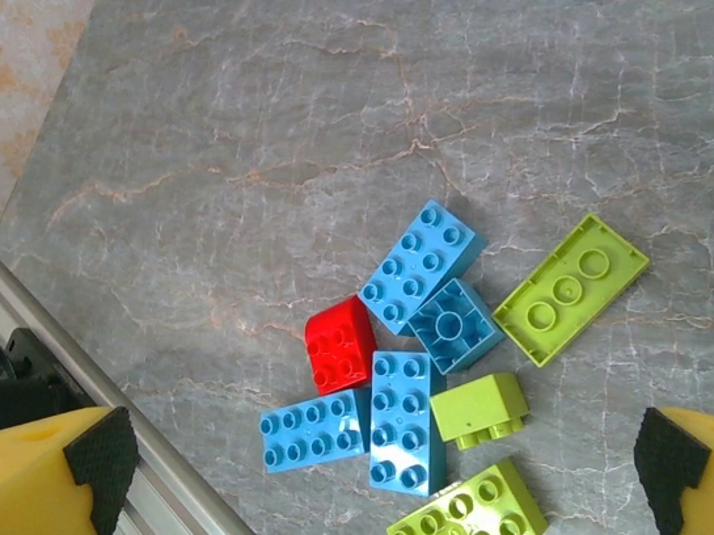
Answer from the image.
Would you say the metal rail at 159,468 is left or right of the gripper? Left, that's it.
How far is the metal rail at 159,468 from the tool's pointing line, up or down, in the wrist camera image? Estimate: 21.5 cm down.
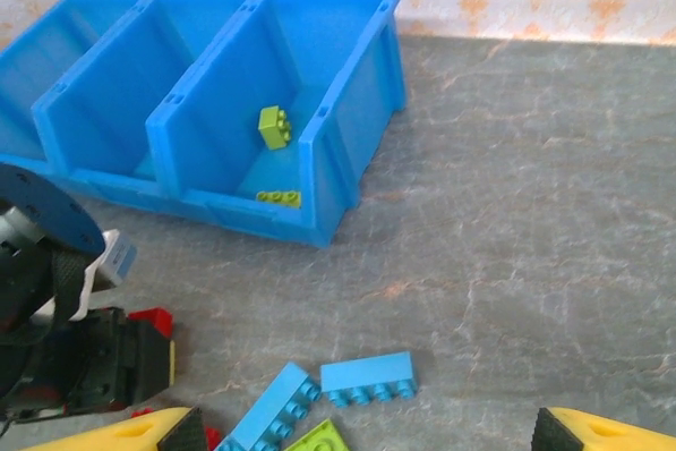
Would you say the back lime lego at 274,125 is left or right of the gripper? Left, that's it.
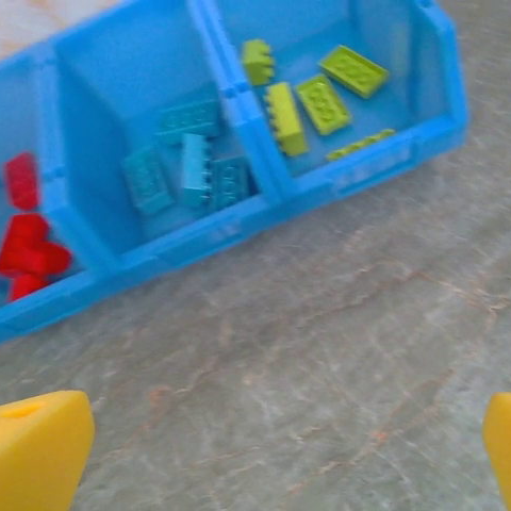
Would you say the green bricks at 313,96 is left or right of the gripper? Right, that's it.
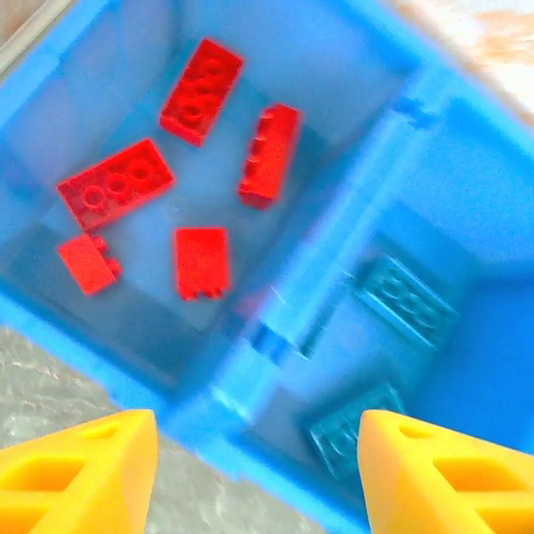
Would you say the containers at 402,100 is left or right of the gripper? Right, that's it.
